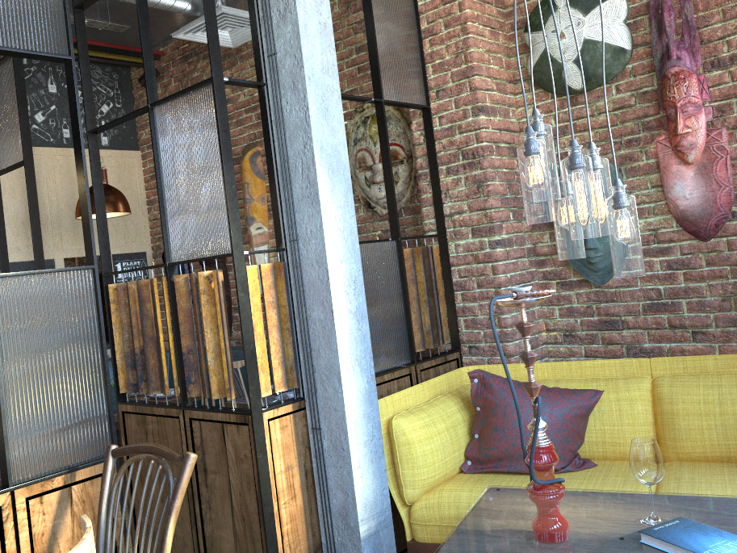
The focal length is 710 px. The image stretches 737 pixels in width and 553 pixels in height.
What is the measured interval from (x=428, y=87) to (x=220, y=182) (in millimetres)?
1480

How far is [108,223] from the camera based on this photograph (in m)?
5.74

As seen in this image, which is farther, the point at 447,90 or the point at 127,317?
the point at 447,90

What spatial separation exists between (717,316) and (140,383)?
2.56m

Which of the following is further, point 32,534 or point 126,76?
point 126,76

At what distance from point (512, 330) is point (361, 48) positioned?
2.02 metres

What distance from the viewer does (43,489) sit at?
2.01 metres

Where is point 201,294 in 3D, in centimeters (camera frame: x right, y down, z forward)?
(-65, 7, 275)

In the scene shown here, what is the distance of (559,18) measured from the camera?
343cm

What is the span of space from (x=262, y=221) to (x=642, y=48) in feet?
8.83

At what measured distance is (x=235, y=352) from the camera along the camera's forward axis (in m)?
5.12

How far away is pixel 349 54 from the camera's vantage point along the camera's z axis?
4.44 meters

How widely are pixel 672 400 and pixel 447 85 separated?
1.79 meters

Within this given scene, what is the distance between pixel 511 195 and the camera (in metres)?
3.67

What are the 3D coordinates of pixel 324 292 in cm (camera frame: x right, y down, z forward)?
(-17, 6, 269)

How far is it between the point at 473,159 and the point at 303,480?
5.75 feet

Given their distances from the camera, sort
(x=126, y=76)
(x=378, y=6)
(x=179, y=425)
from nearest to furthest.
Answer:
(x=179, y=425)
(x=378, y=6)
(x=126, y=76)

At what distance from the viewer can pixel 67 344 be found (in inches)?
82.7

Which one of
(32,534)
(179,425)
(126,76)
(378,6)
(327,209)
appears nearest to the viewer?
(32,534)

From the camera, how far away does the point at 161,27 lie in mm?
5311

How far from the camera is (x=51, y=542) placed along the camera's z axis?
2.02 meters

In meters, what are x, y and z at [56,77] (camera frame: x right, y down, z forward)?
(-2.51, -1.59, 5.48)

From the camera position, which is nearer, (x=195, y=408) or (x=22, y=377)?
(x=22, y=377)
